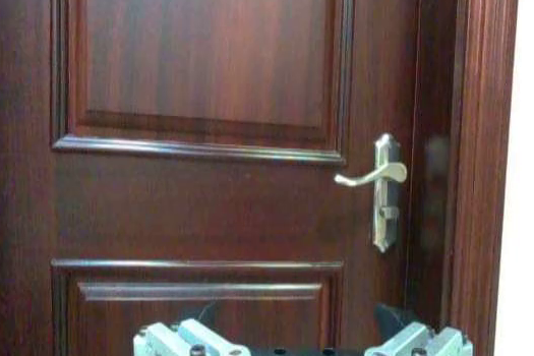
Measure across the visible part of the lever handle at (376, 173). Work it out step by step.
Real span ~ 11.8 cm
Opposite edges: (334, 178), (406, 171)
Apparent span = sqrt((406 - 334)**2 + (178 - 171)**2) = 72 px
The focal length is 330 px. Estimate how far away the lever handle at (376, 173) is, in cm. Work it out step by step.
Depth = focal length * real span / apparent span = 330 * 11.8 / 72 = 54.1 cm
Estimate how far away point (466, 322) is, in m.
0.480
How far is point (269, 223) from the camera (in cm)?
54.6
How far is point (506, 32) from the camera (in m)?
0.462
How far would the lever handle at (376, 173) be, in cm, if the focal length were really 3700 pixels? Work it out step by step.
Depth = focal length * real span / apparent span = 3700 * 11.8 / 72 = 606.4 cm
